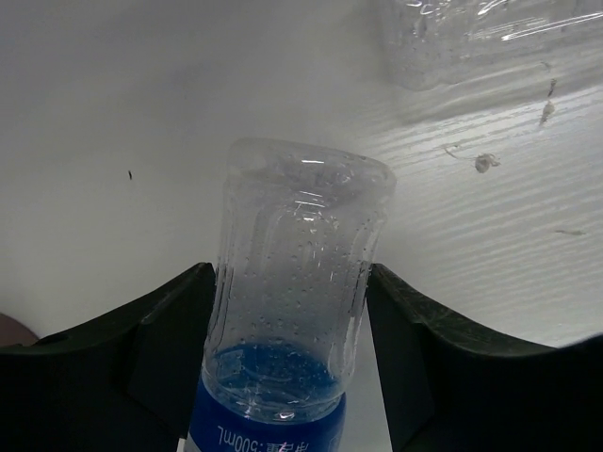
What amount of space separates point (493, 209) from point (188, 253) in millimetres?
149

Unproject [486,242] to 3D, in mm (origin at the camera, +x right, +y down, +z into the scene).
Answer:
(80, 5, 160)

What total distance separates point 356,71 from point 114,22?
13.7cm

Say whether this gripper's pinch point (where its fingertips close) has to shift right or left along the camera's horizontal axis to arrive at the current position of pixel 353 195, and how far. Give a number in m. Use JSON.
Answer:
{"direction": "right", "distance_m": 0.028}

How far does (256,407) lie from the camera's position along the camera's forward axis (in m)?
0.132

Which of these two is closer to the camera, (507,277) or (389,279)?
(389,279)

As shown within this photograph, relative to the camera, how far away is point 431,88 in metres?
0.162

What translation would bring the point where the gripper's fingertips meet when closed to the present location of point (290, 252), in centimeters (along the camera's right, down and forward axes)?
(0.0, -0.7, 1.5)

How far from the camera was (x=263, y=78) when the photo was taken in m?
0.181

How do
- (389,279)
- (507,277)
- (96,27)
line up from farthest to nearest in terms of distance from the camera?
(96,27) > (507,277) > (389,279)

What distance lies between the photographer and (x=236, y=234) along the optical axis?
0.175 meters

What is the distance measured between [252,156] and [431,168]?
84 mm

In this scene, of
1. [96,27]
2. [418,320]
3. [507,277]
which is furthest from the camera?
[96,27]

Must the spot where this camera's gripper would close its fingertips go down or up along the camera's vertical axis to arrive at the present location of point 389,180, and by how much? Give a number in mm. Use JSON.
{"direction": "up", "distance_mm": 39}

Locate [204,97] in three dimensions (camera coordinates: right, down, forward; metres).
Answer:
(-0.051, -0.069, 0.189)

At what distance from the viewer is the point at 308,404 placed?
13.4 cm

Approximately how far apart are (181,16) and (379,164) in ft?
0.425

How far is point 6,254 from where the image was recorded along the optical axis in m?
0.223

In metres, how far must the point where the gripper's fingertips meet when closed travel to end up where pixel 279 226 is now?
0.026

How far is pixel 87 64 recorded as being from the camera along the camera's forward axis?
0.204m

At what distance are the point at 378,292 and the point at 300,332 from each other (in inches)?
1.77

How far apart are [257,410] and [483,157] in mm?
137

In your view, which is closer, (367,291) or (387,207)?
(367,291)

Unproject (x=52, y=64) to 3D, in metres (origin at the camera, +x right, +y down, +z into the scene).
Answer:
(-0.144, -0.096, 0.209)

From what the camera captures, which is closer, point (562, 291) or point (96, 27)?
point (562, 291)

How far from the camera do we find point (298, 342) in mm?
152

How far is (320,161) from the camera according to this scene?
0.171 metres
